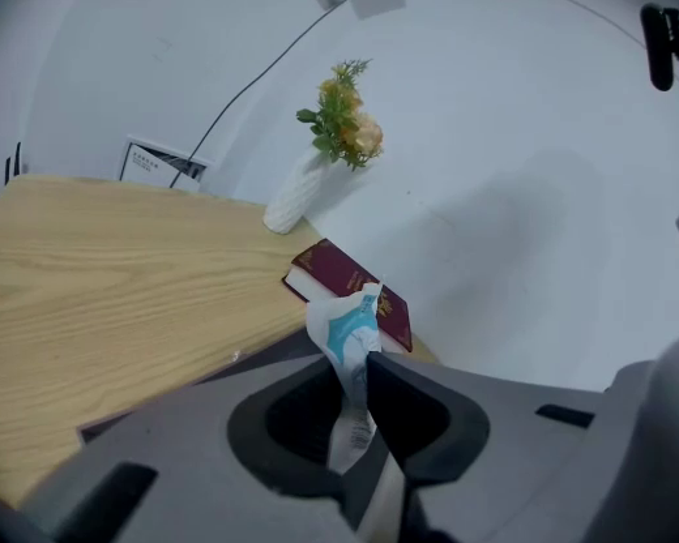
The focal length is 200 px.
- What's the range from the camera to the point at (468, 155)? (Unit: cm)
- about 34.0 centimetres
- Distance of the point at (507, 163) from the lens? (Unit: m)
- about 0.302 metres
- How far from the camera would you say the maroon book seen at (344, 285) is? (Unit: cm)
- about 30.0 centimetres
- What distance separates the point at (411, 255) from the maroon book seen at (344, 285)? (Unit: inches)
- about 7.9 inches
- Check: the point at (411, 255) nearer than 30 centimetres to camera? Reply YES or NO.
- NO
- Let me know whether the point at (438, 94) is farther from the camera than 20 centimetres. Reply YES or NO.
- YES
